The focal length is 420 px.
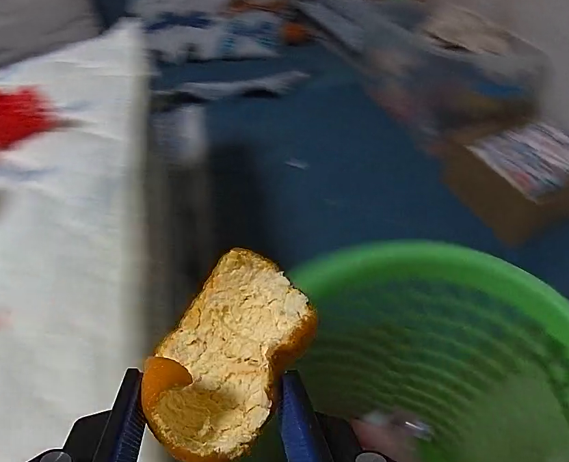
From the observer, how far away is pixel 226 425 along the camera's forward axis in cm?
9.9

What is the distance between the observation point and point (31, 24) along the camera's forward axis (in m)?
1.191

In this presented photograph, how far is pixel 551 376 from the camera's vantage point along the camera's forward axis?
0.804 feet

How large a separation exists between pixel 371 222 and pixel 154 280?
1.706 ft

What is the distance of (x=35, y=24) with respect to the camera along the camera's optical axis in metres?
1.196

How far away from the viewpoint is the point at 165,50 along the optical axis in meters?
1.310

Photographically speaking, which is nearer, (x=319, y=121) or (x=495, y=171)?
(x=495, y=171)

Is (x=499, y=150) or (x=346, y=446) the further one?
(x=499, y=150)

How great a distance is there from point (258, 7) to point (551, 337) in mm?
1422

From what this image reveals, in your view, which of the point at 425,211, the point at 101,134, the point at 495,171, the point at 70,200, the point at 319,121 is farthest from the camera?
the point at 319,121

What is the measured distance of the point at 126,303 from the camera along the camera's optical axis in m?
0.202

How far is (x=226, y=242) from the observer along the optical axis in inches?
26.49

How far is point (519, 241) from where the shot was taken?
64.9 cm

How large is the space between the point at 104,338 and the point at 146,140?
203mm

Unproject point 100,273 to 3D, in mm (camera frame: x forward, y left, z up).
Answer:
(218, 102, -22)

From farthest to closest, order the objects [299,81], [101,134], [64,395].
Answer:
1. [299,81]
2. [101,134]
3. [64,395]

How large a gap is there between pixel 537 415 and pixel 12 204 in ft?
1.410

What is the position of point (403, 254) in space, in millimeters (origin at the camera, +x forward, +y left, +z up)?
(271, -79, -14)

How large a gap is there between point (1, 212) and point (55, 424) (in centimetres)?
18.7

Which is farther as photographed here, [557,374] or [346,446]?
[557,374]

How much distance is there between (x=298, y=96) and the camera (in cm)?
105.0

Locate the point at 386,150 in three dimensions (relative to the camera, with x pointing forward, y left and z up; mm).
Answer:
(853, -215, 169)

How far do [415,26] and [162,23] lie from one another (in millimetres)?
874
